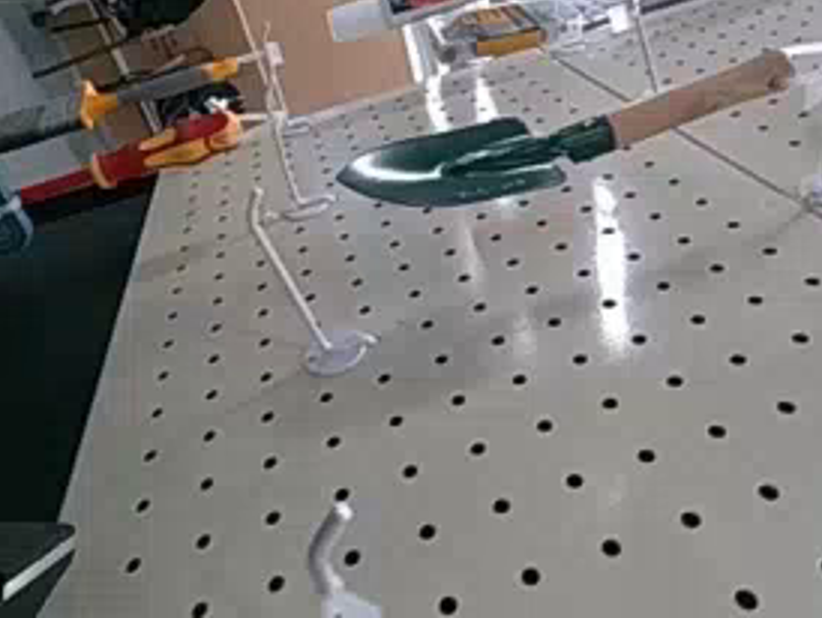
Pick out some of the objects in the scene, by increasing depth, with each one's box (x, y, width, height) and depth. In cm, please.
- white metal hook: [306, 501, 48, 96]; 14.0 cm
- green garden trowel: [339, 51, 456, 156]; 29.0 cm
- white metal hook: [246, 186, 132, 189]; 33.1 cm

